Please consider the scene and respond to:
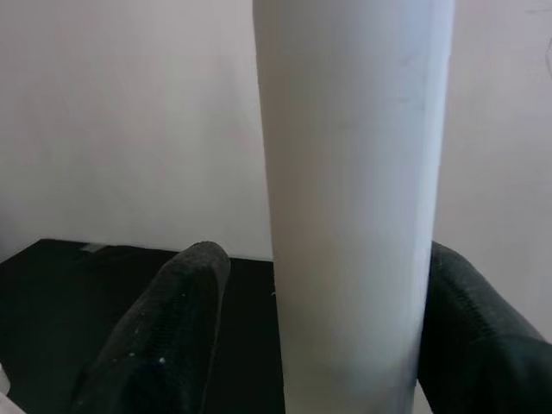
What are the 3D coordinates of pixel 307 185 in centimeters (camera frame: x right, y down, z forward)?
(0.5, -0.4, 6.2)

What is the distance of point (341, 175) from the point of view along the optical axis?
5.9 centimetres

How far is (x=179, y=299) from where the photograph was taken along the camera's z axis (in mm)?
69

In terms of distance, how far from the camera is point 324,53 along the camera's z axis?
0.055 meters

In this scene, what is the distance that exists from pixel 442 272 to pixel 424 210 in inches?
0.69

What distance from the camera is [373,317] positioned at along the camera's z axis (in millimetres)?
65

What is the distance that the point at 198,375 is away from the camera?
66 mm

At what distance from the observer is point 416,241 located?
0.063m

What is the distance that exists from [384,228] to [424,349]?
3.3 cm

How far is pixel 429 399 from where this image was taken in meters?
0.073

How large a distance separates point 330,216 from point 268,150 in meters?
0.017

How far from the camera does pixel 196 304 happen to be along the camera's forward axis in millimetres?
70

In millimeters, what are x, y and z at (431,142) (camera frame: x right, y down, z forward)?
(27, -11, 61)

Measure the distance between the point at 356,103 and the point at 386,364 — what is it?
0.050 meters

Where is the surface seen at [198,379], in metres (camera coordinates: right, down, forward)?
(-0.015, 0.032, 0.065)

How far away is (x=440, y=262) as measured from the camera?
0.075 m

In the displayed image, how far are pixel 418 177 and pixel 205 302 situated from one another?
49 millimetres

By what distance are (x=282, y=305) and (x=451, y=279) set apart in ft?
0.113
